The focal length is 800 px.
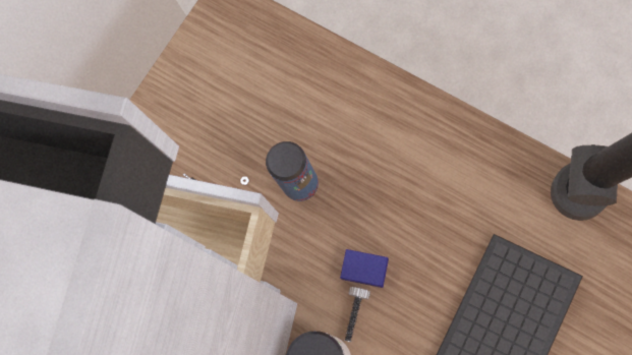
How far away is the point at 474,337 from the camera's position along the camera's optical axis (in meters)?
1.053

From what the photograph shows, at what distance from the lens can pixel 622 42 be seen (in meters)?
2.093

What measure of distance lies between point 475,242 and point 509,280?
7.0cm

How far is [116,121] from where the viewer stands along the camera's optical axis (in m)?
0.517

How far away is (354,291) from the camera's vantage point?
1.078m

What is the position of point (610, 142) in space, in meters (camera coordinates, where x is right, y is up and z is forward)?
(0.760, 0.089, 2.034)

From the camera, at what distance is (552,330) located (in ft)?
3.429

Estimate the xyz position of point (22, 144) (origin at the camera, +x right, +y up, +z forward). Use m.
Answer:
(-0.227, 0.025, 0.622)

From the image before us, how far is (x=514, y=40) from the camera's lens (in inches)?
83.99

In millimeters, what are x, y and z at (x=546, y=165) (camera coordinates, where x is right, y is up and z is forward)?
(324, 17, 1112)

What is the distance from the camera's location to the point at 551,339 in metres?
1.043

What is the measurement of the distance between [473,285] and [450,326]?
0.207ft

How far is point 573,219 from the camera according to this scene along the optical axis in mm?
1082

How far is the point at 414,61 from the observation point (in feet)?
7.073
